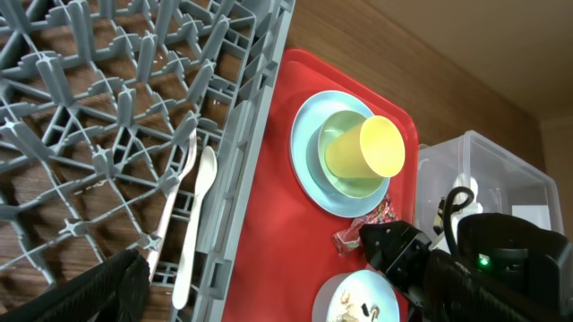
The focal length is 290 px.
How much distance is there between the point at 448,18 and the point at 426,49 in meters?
0.074

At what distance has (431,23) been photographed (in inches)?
22.98

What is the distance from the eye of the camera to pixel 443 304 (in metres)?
0.085

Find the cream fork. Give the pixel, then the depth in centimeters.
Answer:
(175,193), 28.1 centimeters

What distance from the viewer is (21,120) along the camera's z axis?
0.249 meters

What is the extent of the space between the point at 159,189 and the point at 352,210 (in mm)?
254

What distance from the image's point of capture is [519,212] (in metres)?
0.609

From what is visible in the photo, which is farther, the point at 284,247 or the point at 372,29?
the point at 372,29

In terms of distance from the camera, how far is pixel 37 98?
260 millimetres

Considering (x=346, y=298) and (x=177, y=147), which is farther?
(x=346, y=298)

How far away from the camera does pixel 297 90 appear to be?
1.375 feet

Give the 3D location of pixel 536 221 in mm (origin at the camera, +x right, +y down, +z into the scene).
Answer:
(506, 120, 581)

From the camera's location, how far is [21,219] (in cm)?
24.4

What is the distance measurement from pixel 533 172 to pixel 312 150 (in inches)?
18.47

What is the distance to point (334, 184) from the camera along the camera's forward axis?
1.284 feet

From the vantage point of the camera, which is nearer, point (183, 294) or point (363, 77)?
point (183, 294)

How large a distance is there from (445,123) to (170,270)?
1.897 ft

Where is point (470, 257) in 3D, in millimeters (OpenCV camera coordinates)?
(147, 76, 229)

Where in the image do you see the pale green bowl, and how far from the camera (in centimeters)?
(333, 182), 39.2 centimeters
